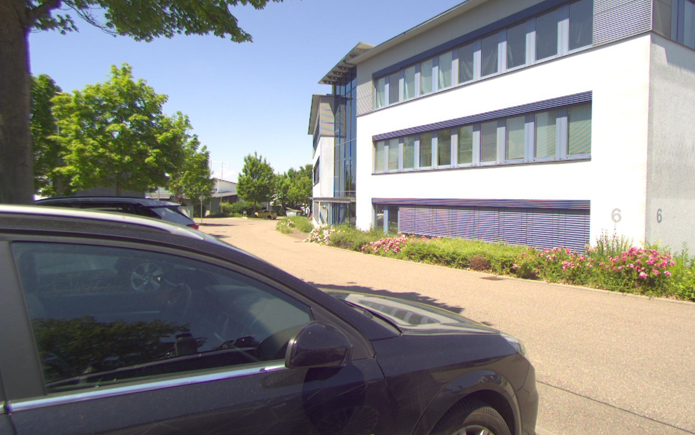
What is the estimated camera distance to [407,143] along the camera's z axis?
69.5 feet

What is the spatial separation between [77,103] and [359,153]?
14.0 metres

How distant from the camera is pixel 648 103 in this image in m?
11.6

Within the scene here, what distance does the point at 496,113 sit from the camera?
16.2 metres

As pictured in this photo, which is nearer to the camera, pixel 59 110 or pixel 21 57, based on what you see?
pixel 21 57

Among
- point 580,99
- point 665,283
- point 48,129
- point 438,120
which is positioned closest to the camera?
point 665,283

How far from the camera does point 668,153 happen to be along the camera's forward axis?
12101mm

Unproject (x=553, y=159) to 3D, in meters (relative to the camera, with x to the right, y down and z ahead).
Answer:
(6.78, -1.83, 14.15)

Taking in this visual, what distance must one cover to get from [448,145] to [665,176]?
9899mm

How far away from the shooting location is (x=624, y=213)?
40.2 feet

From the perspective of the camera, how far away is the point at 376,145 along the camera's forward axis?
2358 cm

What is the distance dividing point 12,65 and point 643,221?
44.9ft

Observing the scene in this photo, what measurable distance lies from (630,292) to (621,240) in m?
4.50

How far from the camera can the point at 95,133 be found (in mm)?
22567

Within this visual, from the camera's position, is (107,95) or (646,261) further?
(107,95)

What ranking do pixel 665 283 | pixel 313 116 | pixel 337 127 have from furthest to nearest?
pixel 313 116 > pixel 337 127 > pixel 665 283

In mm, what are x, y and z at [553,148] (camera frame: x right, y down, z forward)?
(6900, -2231, 14410)

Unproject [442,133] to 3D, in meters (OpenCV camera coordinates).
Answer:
(4.65, -3.93, 21.20)

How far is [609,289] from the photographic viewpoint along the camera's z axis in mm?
8829

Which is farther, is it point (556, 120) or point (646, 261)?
point (556, 120)

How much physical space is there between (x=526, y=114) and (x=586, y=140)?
240 cm

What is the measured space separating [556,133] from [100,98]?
20.9 metres

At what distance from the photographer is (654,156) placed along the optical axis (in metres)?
11.7
